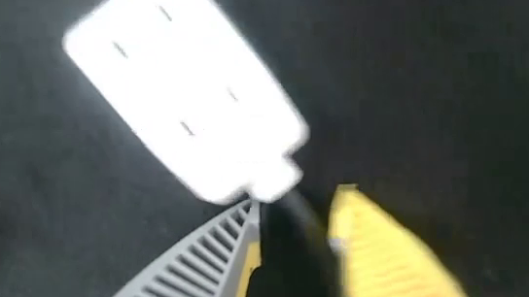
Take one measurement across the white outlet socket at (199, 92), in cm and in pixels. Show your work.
Real size ≈ 2.8 cm
Endpoints: (141, 141), (251, 49)
Size in the image = √((251 − 141)² + (141 − 49)²) = 143 px
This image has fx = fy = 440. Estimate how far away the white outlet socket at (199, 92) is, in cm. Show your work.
Distance from the camera = focal length × real size ÷ size in the image = 440 × 2.8 ÷ 143 = 8.6 cm
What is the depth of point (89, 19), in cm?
8.6
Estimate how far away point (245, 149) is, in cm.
8.9
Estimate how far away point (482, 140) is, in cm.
10.2
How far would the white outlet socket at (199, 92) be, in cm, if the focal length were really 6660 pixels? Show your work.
Distance from the camera = focal length × real size ÷ size in the image = 6660 × 2.8 ÷ 143 = 130.4 cm
